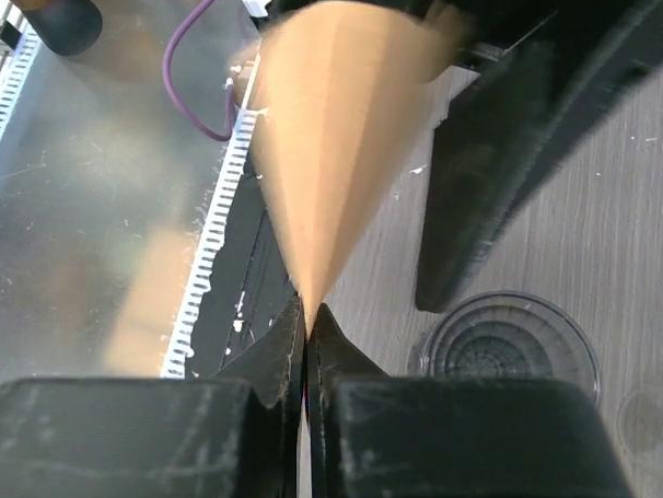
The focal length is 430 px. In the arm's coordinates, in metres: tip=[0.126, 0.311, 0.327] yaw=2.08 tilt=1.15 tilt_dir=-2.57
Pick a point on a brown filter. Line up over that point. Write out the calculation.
Brown filter: at (355, 100)
Going straight down, the gripper lands at: (353, 355)
Offset right in the image ~ 0.021 m
Offset up in the image ~ 0.040 m
Image right, in the arm's axes = (cos(yaw), sin(yaw)) = (cos(2.08), sin(2.08)) = (-0.487, 0.873)
Image up, in the arm's axes = (-sin(yaw), cos(yaw)) = (-0.873, -0.487)
Move = offset right * image right + offset up * image up = 0.021 * (-0.487, 0.873) + 0.040 * (-0.873, -0.487) = (-0.045, -0.001) m
Target = tip + move = (0.126, 0.311) + (-0.045, -0.001) = (0.081, 0.310) m
Distance to move = sqrt((-0.045)**2 + (-0.001)**2) = 0.045 m
Lined up already (within 0.02 m)? 0.045 >= 0.02, so no
